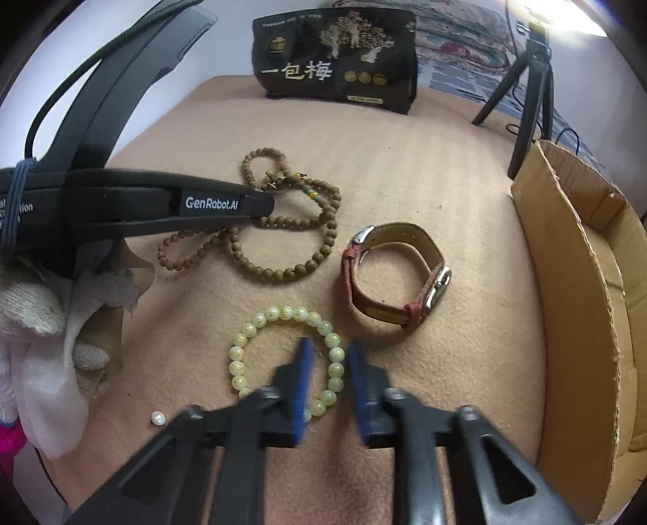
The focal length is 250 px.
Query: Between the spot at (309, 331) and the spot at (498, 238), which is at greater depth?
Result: the spot at (498, 238)
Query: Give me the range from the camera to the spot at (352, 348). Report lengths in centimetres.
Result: about 11.2 cm
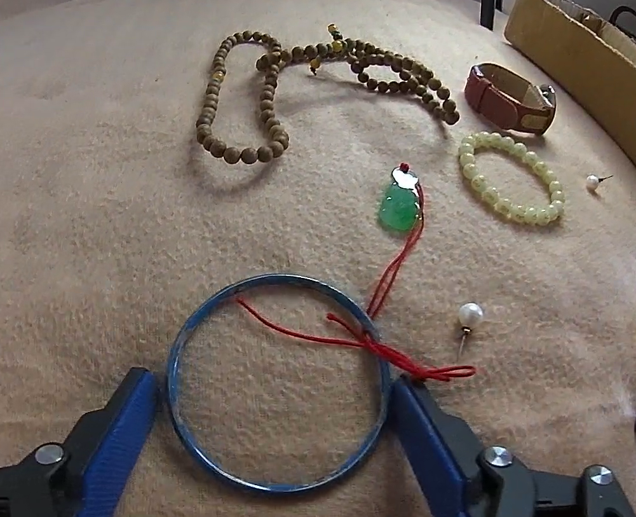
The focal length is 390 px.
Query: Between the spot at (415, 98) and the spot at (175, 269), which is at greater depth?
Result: the spot at (415, 98)
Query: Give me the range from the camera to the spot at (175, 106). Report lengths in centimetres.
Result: about 17.9 cm
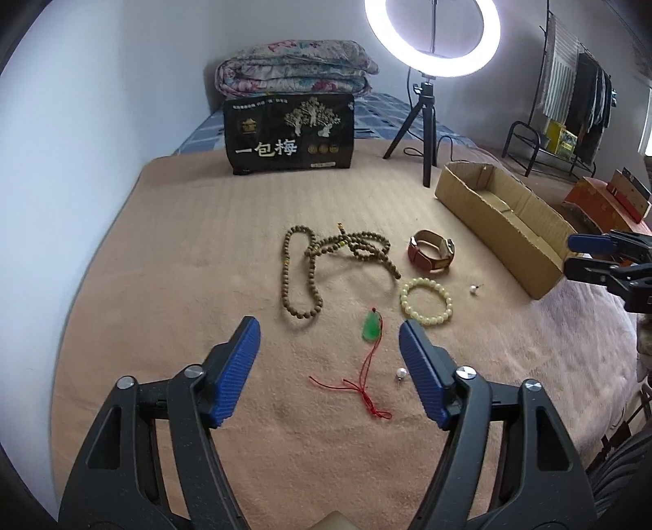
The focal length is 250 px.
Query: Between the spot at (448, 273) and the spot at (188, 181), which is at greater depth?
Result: the spot at (188, 181)
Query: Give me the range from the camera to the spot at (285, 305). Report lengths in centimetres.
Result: about 23.8 cm
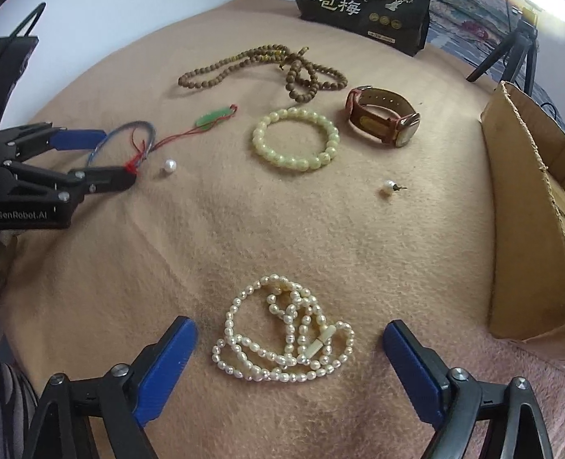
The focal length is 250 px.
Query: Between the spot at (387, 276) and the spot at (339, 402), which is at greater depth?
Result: the spot at (387, 276)
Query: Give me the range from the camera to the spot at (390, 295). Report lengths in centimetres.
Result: about 11.4 cm
